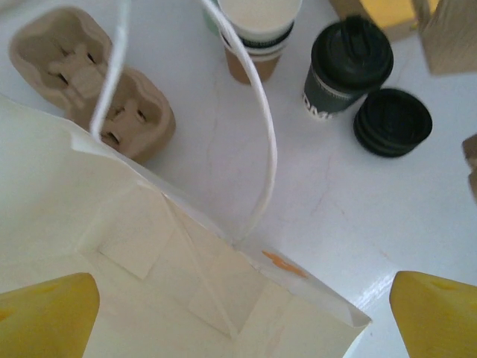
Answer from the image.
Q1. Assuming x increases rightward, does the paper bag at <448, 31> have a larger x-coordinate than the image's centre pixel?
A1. Yes.

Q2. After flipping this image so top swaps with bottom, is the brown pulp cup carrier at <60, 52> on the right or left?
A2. Left.

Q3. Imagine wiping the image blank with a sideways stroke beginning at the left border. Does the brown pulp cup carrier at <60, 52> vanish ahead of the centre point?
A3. Yes.

